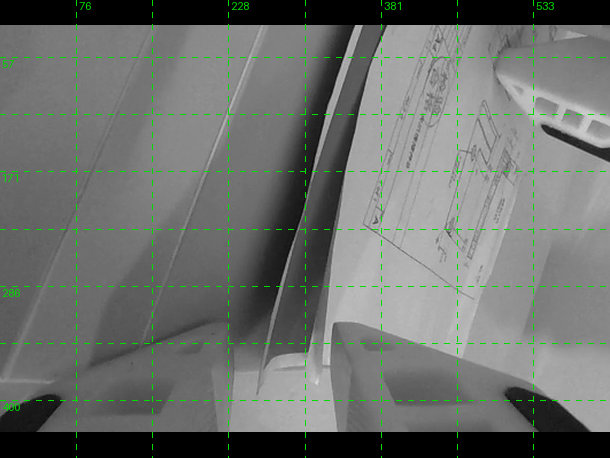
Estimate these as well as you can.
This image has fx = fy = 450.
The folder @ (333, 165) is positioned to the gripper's right.
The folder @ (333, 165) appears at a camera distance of twelve centimetres.
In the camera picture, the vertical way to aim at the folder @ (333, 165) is up.
